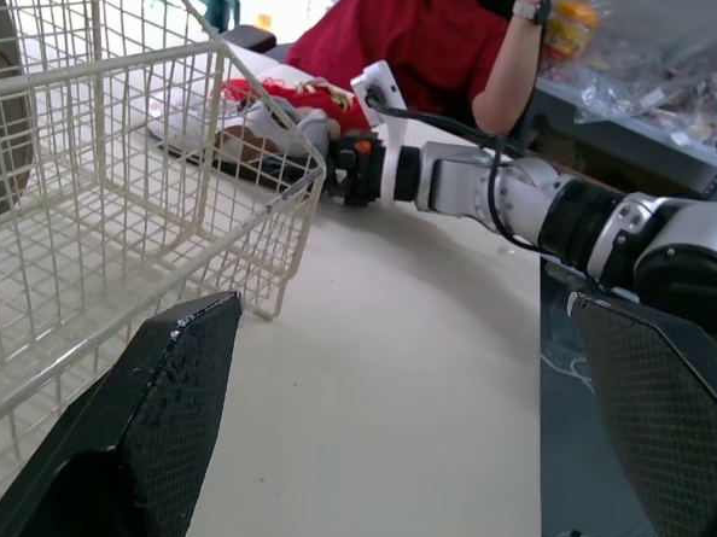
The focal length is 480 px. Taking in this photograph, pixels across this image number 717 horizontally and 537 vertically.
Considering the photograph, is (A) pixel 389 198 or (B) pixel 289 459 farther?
(A) pixel 389 198

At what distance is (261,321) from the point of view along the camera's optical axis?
0.30 metres

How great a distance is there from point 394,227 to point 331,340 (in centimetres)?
16.8

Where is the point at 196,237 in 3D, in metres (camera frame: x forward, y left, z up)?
(0.330, 0.112, 0.022)

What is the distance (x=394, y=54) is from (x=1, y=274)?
3.129ft

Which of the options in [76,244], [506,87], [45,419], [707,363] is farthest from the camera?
[506,87]

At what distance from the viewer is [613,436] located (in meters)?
0.09

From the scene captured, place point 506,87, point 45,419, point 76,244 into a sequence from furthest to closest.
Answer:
point 506,87 → point 76,244 → point 45,419

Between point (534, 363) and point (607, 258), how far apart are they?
9.1 centimetres

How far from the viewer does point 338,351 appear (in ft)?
0.99

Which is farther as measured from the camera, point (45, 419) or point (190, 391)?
point (45, 419)

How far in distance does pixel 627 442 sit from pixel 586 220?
29.6 centimetres

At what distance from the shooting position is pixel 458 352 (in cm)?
33.5

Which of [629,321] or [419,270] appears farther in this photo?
[419,270]

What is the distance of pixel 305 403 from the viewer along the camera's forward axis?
0.27 m

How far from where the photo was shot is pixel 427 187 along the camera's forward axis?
41.8 cm

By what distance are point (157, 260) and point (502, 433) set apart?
24.4 centimetres

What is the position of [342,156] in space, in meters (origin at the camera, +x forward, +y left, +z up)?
(0.413, 0.014, 0.097)

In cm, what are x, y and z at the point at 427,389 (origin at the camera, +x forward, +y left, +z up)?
(30.0, -4.4, -7.6)

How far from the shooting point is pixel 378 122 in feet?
1.37

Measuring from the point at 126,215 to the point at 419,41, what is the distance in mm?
913

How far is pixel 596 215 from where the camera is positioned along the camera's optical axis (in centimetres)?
34.1

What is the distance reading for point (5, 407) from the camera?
123 mm
